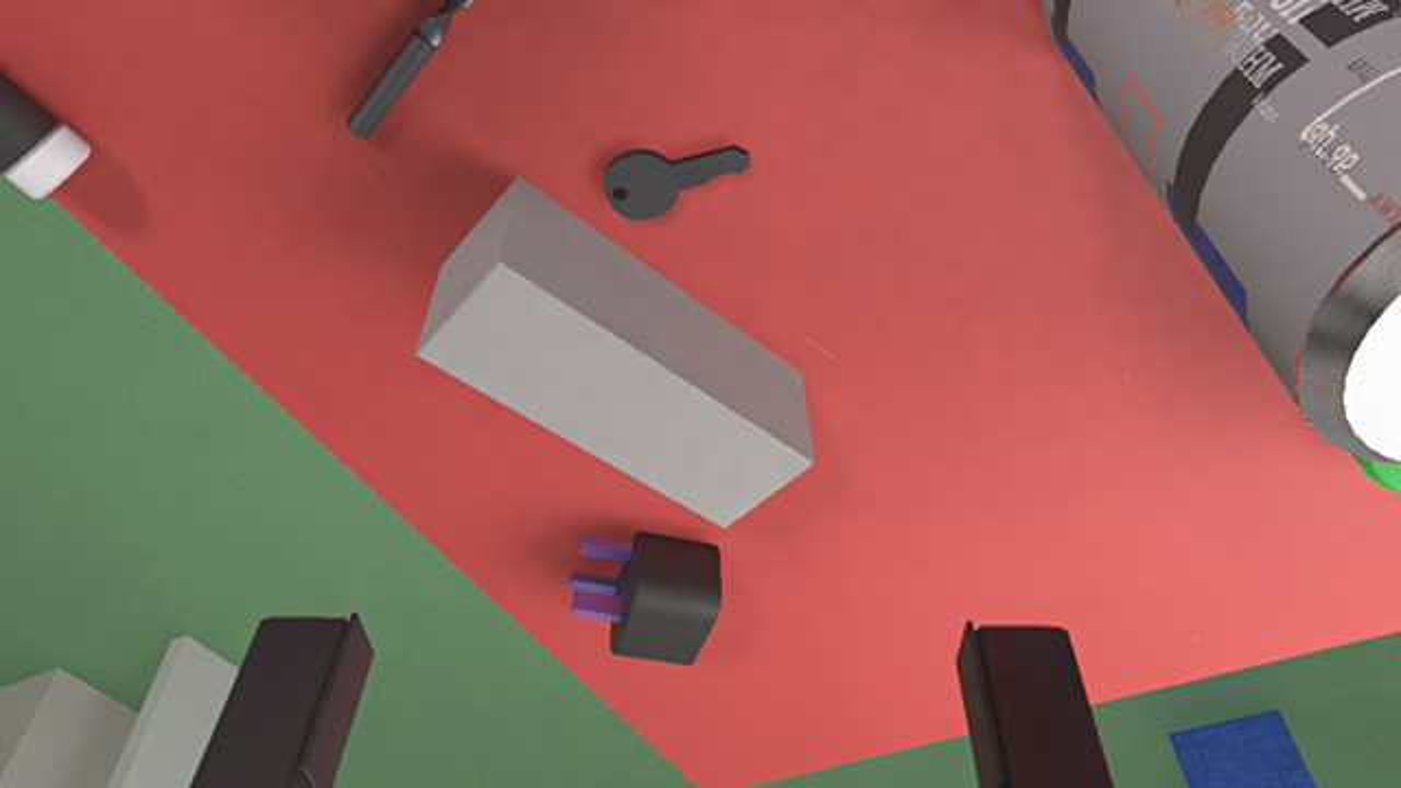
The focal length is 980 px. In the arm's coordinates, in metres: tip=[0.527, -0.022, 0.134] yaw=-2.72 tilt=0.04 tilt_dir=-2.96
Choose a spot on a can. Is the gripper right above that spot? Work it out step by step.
Can: at (1272, 176)
Spot straight below the gripper: (669, 130)
Error right in the picture ≈ 0.086 m
Error up in the picture ≈ 0.048 m, after correcting for the viewing angle (in raw pixels, the point is below the landing spot)
Picture right, in the arm's axes = (cos(yaw), sin(yaw)) = (cos(-2.72), sin(-2.72)) = (-0.912, -0.409)
Picture up, in the arm's axes = (-sin(yaw), cos(yaw)) = (0.409, -0.912)
Move = error right · picture right + error up · picture up = 0.086 · (-0.912, -0.409) + 0.048 · (0.409, -0.912) = (-0.059, -0.079) m
New position = tip + move = (0.527, -0.022) + (-0.059, -0.079) = (0.468, -0.101) m
Length of the move = √((-0.059)² + (-0.079)²) = 0.099 m
Lined up (within 0.02 m)? 0.099 ≥ 0.02, so no
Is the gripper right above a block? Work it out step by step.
Block: at (616, 360)
Spot straight below the gripper: (669, 130)
Error right in the picture ≈ -0.014 m
Error up in the picture ≈ -0.042 m
Picture right, in the arm's axes = (cos(yaw), sin(yaw)) = (cos(-2.72), sin(-2.72)) = (-0.912, -0.409)
Picture up, in the arm's axes = (-sin(yaw), cos(yaw)) = (0.409, -0.912)
Move = error right · picture right + error up · picture up = -0.014 · (-0.912, -0.409) + (-0.042) · (0.409, -0.912) = (-0.004, 0.044) m
New position = tip + move = (0.527, -0.022) + (-0.004, 0.044) = (0.523, 0.022) m
Length of the move = √((-0.004)² + 0.044²) = 0.044 m
Lined up (within 0.02 m)? 0.044 ≥ 0.02, so no
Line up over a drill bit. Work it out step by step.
Drill bit: at (401, 68)
Spot straight below the gripper: (669, 130)
Error right in the picture ≈ -0.060 m
Error up in the picture ≈ 0.022 m
Picture right, in the arm's axes = (cos(yaw), sin(yaw)) = (cos(-2.72), sin(-2.72)) = (-0.912, -0.409)
Picture up, in the arm's axes = (-sin(yaw), cos(yaw)) = (0.409, -0.912)
Move = error right · picture right + error up · picture up = -0.060 · (-0.912, -0.409) + 0.022 · (0.409, -0.912) = (0.064, 0.004) m
New position = tip + move = (0.527, -0.022) + (0.064, 0.004) = (0.591, -0.018) m
Length of the move = √(0.064² + 0.004²) = 0.064 m
Lined up already (within 0.02 m)? 0.064 ≥ 0.02, so no
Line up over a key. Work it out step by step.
Key: at (664, 178)
Spot straight below the gripper: (669, 130)
Error right in the picture ≈ -0.001 m
Error up in the picture ≈ -0.012 m
Picture right, in the arm's axes = (cos(yaw), sin(yaw)) = (cos(-2.72), sin(-2.72)) = (-0.912, -0.409)
Picture up, in the arm's axes = (-sin(yaw), cos(yaw)) = (0.409, -0.912)
Move = error right · picture right + error up · picture up = -0.001 · (-0.912, -0.409) + (-0.012) · (0.409, -0.912) = (-0.004, 0.011) m
New position = tip + move = (0.527, -0.022) + (-0.004, 0.011) = (0.523, -0.011) m
Length of the move = √((-0.004)² + 0.011²) = 0.012 m
Lined up already (within 0.02 m)? 0.012 < 0.02, so yes
